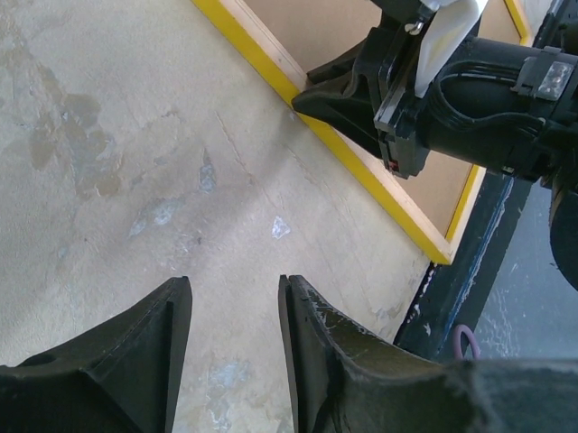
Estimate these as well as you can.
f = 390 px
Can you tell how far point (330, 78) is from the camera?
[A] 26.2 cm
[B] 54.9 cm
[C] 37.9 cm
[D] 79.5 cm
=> A
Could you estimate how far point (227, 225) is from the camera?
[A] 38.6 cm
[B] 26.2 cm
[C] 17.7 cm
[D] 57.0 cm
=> B
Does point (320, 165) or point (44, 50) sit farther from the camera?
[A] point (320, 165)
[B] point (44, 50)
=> A
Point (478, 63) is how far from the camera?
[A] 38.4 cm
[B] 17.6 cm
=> B
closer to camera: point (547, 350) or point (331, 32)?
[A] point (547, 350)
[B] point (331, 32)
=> B
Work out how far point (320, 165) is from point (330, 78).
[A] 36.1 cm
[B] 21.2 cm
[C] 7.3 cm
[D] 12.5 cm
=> C
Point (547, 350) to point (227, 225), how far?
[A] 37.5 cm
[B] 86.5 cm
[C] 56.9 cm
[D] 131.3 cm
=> C
